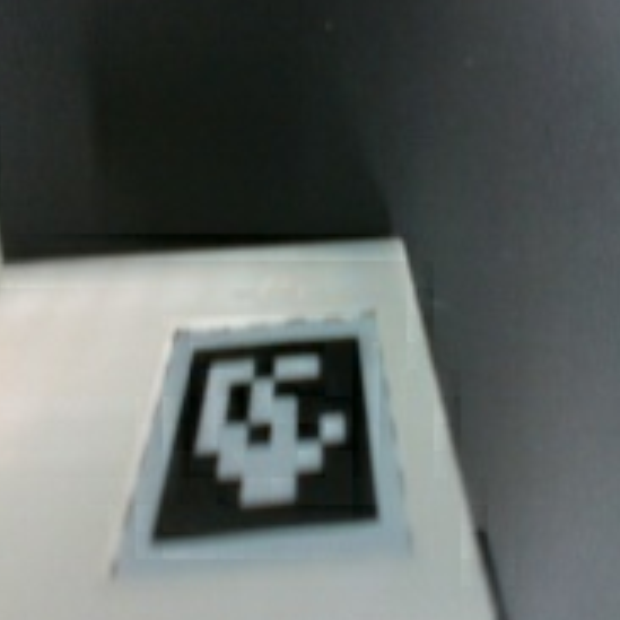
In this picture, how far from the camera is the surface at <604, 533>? Measured from the camera, the surface at <604, 533> is 0.097 metres away.
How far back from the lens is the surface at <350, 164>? The camera is separated from the surface at <350, 164> by 0.079 metres.
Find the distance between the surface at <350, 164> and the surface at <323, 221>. distance from the surface at <350, 164> to the surface at <323, 221> is roughly 0.006 metres
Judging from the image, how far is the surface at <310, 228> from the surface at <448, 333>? The surface at <310, 228> and the surface at <448, 333> are 0.025 metres apart.
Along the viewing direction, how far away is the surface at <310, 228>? The surface at <310, 228> lies at roughly 0.082 metres from the camera.
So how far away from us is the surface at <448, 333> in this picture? Looking through the camera, the surface at <448, 333> is about 0.086 metres away.
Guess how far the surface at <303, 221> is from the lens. The scene depth at the surface at <303, 221> is 0.081 metres.
